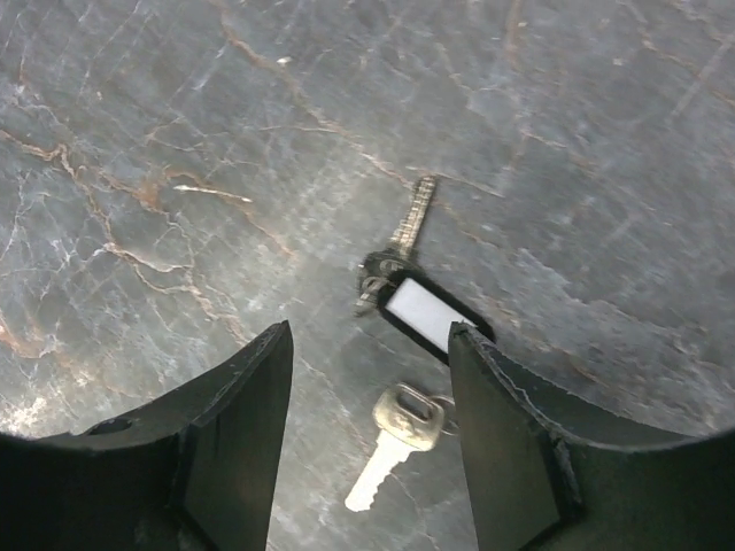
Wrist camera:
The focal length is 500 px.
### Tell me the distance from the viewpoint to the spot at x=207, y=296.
20.0 cm or so.

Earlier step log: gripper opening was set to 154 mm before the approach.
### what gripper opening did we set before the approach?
It was set to 154 mm.

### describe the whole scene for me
The camera looks down at a grey stone-look surface with white and brownish veins. A darker key sits by a black tag with a white label, and a shinier key with a metal ring lies nearer the gripper. Two black gripper fingers come in from the bottom edge.

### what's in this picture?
Metal keys and a black tag with a white label lie on a grey veined stone-look surface, with two dark gripper fingers in view.

